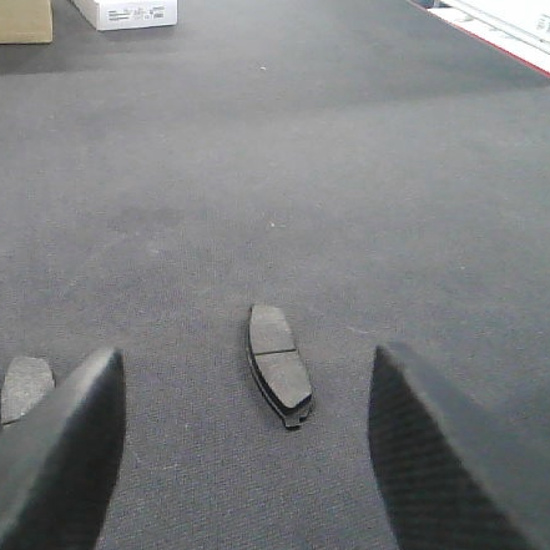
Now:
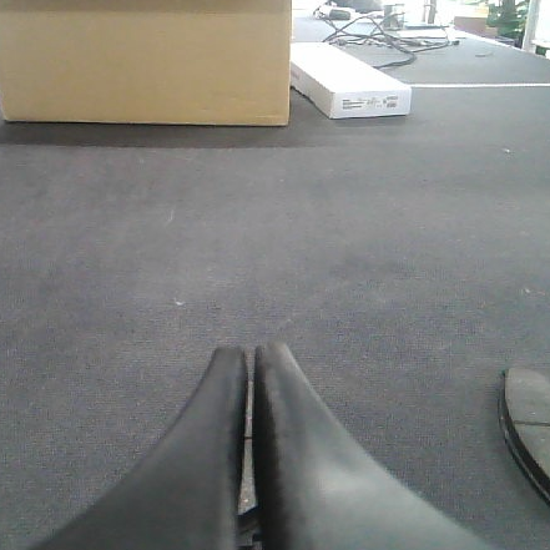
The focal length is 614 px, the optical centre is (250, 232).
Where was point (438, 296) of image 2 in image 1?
[202, 239]
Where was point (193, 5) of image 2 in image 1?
out of view
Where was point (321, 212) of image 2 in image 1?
[95, 156]
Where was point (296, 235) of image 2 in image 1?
[72, 185]
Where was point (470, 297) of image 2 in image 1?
[228, 237]
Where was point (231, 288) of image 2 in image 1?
[11, 256]
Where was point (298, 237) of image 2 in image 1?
[74, 188]
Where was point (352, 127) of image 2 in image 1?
[120, 43]
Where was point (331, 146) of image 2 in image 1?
[100, 69]
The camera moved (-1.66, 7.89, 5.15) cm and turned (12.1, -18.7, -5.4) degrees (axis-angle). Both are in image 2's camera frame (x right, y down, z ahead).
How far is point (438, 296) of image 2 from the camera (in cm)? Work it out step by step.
Match in image 1: (202, 239)
Lens distortion: small
With the camera's turn undone = (202, 239) rotated by (-12.1, 18.7, 5.4) degrees = (401, 379)
Shift in y = 379 - 296 = 83 px
Pixels from centre = 379 - 232 = 147 px
Depth = (focal length * move down - pixels from centre * move ahead) / shift = (614 * 7.89 - 147 * 5.15) / 83 = (4844.46 - 757.05) / 83 = 4087.41 / 83 = 49.2 cm
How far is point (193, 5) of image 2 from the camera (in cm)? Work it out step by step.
Match in image 1: out of view, so can't triangulate
Depth: about 90.7 cm
